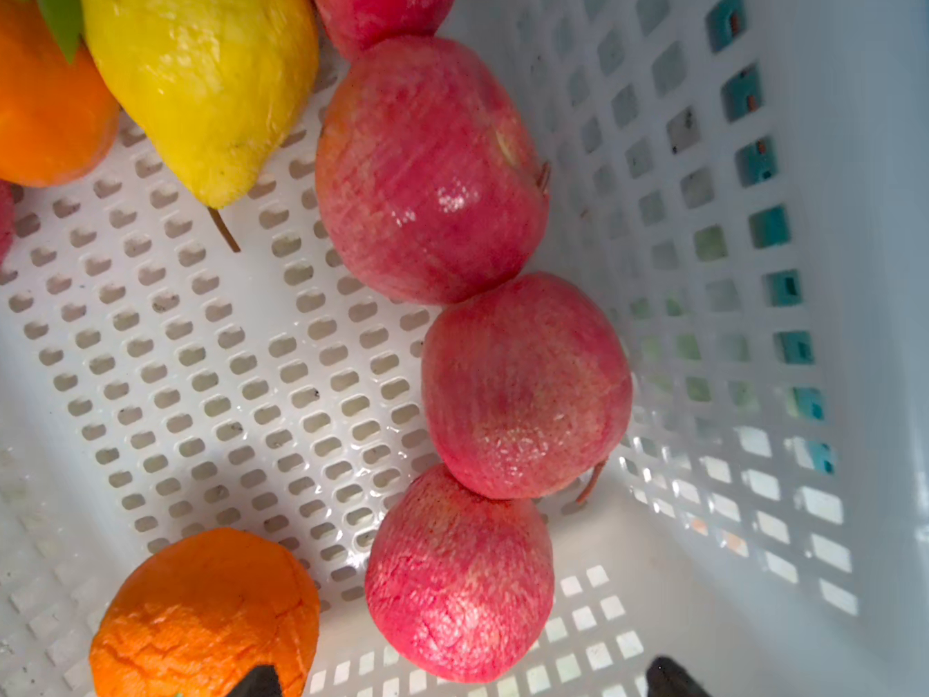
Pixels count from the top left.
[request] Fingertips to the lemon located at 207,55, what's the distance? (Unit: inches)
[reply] ~5.5 in.
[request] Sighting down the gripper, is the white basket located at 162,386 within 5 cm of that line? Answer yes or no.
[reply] No.
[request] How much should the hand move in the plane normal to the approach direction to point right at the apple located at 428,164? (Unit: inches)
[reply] Left 0.2 in and up 3.5 in.
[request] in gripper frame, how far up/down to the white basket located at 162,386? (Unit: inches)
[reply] Up 0.8 in.
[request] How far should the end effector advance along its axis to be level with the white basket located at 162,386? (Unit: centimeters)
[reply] ~9.8 cm.
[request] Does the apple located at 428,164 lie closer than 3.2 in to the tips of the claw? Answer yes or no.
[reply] No.
